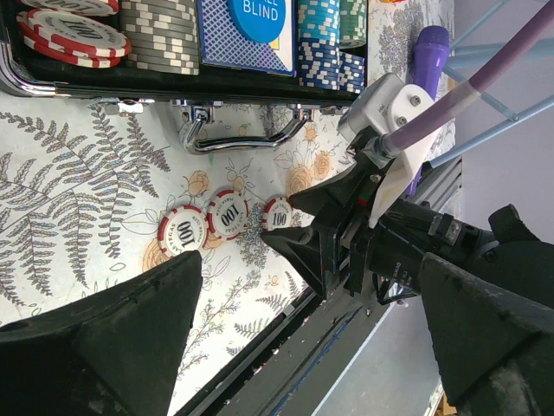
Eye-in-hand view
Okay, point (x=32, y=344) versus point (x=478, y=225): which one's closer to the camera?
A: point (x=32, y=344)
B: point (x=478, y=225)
A
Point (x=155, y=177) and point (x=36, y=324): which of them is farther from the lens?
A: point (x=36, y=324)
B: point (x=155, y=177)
B
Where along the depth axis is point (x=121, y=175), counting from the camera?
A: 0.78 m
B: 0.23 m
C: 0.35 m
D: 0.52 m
B
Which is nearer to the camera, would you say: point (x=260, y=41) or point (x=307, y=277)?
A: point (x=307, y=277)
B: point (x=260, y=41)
B
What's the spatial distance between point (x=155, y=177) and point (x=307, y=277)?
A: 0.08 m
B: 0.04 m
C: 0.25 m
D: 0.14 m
D
